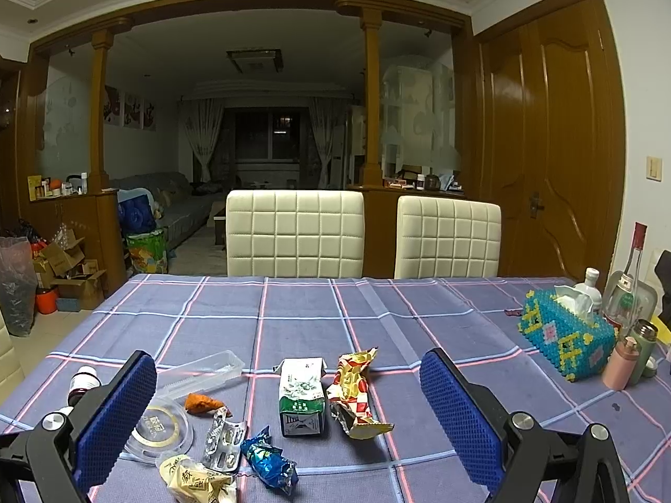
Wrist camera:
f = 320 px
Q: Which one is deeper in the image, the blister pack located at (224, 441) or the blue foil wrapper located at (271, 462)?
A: the blister pack
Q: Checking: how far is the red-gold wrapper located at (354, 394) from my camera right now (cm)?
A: 35 cm
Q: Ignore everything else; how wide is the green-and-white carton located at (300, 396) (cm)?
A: 5 cm
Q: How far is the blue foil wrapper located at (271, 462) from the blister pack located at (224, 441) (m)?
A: 0.08 m
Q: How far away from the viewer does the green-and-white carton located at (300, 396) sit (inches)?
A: 13 in
